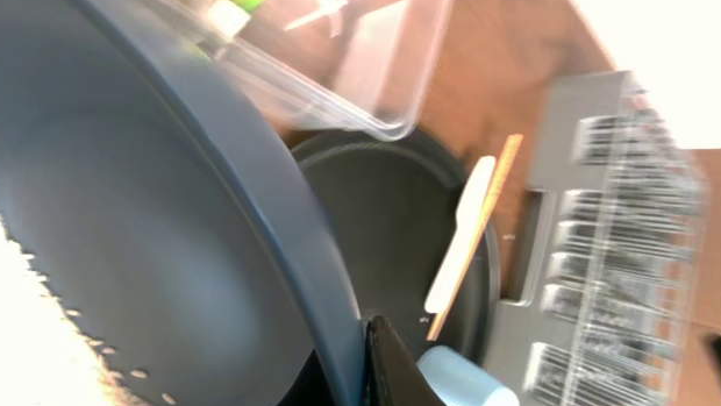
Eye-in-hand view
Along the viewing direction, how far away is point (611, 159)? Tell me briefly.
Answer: Around 45.1 centimeters.
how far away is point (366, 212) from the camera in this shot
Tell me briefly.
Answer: The depth is 34.0 centimeters.
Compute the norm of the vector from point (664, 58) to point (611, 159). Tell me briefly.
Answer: Looks like 34.6 centimeters.
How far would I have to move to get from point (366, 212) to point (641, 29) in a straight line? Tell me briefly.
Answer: I get 57.4 centimeters.
